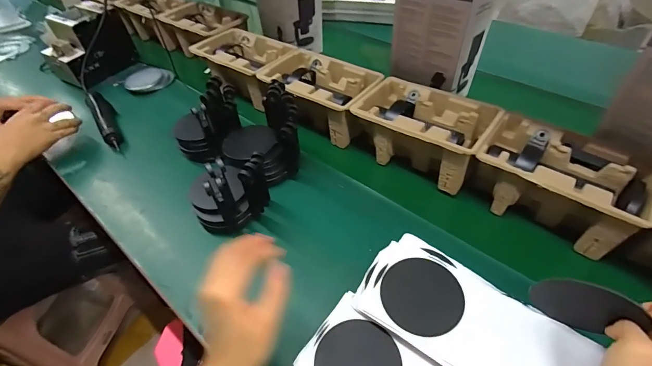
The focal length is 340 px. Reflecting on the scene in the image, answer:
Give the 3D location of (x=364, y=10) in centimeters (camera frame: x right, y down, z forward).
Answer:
(12.2, -55.1, 108.0)

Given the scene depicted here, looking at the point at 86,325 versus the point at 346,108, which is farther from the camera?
the point at 86,325

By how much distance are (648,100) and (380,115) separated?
378 mm

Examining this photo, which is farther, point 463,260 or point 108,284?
point 108,284

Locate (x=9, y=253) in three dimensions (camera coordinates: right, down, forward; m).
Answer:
(-0.701, 0.156, 0.749)

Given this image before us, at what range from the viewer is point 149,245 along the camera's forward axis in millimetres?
544

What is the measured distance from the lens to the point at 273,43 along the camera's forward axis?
79.6 cm

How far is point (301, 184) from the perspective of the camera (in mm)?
626

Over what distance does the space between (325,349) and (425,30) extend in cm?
59.6

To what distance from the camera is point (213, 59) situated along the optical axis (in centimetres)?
75.2

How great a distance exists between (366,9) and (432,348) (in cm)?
102.0

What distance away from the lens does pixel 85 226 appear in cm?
80.3

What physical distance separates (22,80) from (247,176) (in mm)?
975

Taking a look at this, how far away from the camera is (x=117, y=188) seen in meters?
0.645

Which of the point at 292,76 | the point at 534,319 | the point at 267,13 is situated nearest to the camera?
the point at 534,319

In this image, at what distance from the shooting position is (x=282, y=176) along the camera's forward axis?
61.2 centimetres

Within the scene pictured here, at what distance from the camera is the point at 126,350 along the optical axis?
1170 mm

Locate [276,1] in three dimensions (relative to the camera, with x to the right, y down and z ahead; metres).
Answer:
(-0.123, -0.455, 0.845)

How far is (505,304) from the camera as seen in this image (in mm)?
385

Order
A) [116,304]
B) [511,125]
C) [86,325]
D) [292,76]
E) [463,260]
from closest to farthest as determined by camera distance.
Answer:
[463,260], [511,125], [292,76], [116,304], [86,325]

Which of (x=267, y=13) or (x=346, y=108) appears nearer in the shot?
(x=346, y=108)

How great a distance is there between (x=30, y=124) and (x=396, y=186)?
70.8 cm

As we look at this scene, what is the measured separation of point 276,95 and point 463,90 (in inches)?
17.95
